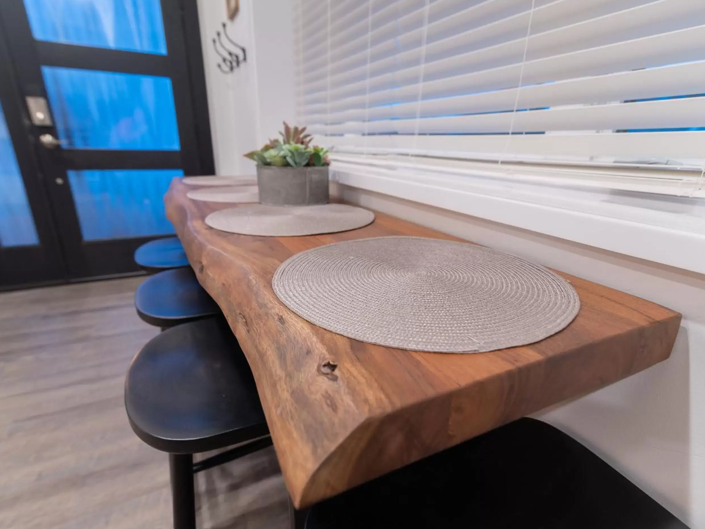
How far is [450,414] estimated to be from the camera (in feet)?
0.96

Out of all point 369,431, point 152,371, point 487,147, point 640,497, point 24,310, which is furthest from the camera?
point 24,310

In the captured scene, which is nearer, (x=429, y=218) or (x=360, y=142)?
(x=429, y=218)

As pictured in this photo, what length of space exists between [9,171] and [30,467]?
197cm

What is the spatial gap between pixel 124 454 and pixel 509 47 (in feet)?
5.04

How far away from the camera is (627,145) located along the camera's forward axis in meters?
0.54

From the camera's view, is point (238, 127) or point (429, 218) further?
point (238, 127)

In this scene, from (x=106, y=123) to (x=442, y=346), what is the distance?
2.80m

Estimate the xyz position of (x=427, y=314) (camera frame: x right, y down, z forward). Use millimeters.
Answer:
(87, 58, 400)

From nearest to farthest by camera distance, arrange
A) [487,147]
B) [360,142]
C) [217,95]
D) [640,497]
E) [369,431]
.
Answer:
[369,431], [640,497], [487,147], [360,142], [217,95]

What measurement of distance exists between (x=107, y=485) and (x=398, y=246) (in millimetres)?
1107

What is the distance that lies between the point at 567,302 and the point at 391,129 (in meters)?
0.85

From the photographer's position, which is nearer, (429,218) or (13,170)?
(429,218)

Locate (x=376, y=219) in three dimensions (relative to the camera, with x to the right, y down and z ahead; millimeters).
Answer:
(64, -120, 943)

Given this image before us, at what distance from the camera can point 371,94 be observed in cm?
120

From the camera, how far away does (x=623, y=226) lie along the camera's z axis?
1.55 feet

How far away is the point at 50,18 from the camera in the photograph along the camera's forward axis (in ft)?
6.82

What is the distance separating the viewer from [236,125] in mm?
2270

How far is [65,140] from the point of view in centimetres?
224

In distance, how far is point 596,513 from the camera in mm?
437

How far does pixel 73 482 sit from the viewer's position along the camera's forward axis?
101cm

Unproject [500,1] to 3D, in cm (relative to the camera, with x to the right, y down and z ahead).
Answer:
(29, -52, 70)

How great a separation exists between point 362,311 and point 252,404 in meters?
0.32
